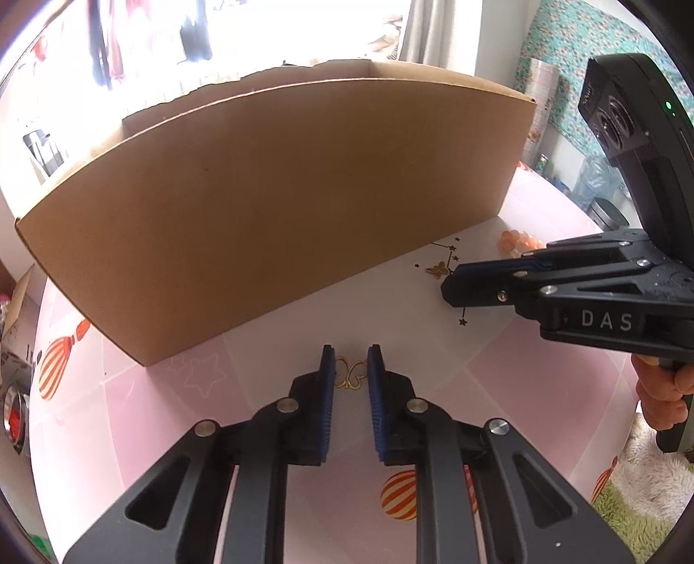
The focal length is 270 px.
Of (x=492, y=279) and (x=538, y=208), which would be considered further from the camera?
(x=538, y=208)

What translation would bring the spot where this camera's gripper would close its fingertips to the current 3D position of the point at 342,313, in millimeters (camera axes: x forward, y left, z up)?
(15, 3, 23)

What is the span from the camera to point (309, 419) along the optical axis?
0.256 feet

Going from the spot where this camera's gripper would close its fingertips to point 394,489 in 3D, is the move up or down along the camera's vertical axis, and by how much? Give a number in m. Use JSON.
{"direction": "down", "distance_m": 0.049}

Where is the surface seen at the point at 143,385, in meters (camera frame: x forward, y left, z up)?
(0.114, 0.118, -0.054)

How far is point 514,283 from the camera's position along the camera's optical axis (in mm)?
111

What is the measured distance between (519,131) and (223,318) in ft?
0.731

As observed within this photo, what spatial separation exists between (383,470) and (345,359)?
5.7cm

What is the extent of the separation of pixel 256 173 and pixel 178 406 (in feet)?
0.391

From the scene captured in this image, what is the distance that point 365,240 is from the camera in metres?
0.142

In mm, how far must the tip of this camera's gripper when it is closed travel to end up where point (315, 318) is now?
30

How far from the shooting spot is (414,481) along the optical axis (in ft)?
0.301

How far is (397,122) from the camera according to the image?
0.303ft

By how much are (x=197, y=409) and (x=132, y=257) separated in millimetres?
81

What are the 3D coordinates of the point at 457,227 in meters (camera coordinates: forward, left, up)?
(0.184, -0.083, 0.048)

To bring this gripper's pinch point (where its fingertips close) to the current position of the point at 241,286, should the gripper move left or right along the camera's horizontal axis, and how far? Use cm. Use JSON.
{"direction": "left", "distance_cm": 4.9}

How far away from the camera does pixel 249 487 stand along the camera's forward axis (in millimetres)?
48

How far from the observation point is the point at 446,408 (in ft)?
0.369

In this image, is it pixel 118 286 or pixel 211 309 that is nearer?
pixel 118 286

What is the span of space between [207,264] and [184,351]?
0.065m

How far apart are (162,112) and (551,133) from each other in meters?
1.946

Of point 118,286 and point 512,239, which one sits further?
point 512,239

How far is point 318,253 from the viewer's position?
131mm

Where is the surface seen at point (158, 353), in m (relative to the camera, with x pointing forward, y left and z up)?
(0.119, 0.105, -0.034)

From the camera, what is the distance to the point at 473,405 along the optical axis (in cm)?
11.2

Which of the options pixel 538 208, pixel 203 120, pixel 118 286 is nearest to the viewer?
pixel 203 120

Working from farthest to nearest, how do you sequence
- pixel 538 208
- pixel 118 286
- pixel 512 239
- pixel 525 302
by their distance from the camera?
pixel 538 208, pixel 512 239, pixel 525 302, pixel 118 286
